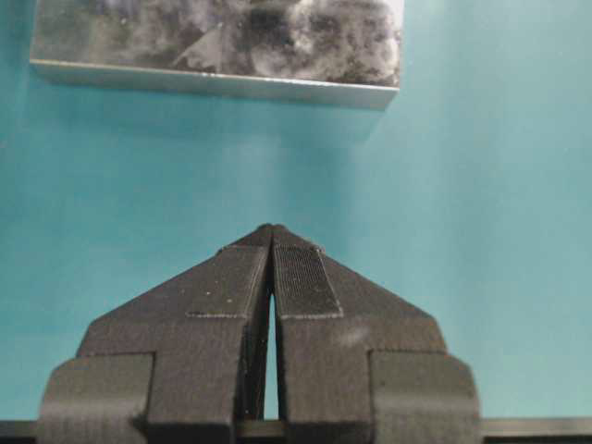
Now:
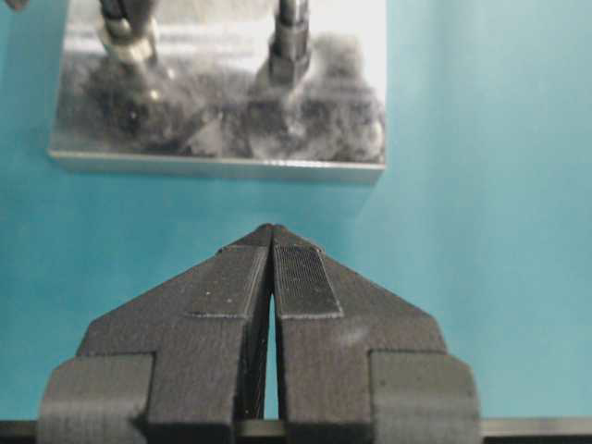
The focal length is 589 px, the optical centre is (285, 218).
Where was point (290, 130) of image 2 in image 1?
[297, 45]
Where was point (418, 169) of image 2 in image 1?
[432, 94]
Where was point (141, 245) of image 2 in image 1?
[132, 166]
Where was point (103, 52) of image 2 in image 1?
out of view
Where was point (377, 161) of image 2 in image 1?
[391, 82]
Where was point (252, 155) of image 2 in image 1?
[253, 71]
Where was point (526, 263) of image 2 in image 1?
[541, 199]
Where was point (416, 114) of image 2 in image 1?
[434, 32]
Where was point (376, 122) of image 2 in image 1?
[392, 39]
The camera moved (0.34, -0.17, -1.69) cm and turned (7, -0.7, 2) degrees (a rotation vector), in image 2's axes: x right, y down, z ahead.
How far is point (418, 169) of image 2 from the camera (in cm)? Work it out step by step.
In image 1: (432, 94)
Lens distortion: small
Corrected for the turn = (432, 94) rotated by (-7, 0.7, -2) degrees = (434, 162)
Shift in x = 434 - 418 = 16 px
Pixels from centre = 434 - 285 = 149 px
Depth = (focal length * move right - pixels from centre * move ahead) / shift = (589 * 0.34 - 149 * (-1.69)) / 16 = (200.26 - (-251.81)) / 16 = 452.07 / 16 = 28.3 cm
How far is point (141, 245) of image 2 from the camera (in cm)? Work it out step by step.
In image 1: (132, 166)
Lens distortion: small
Corrected for the turn = (132, 166) rotated by (-7, 0.7, -2) degrees = (140, 243)
Shift in y = 243 - 245 = -2 px, too small to triangulate
Estimated depth: about 26.2 cm
